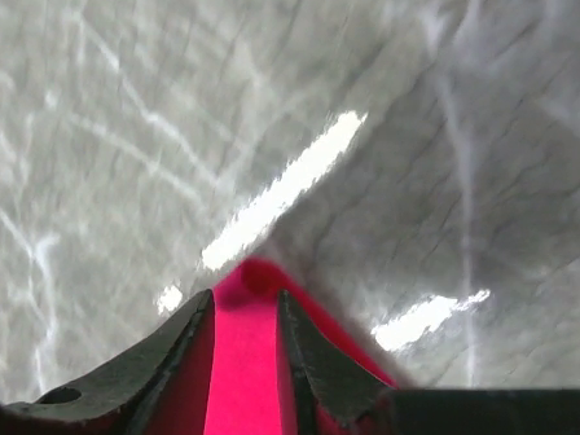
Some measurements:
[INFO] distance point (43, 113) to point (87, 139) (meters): 0.02
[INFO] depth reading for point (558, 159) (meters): 0.12
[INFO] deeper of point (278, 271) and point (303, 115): point (278, 271)
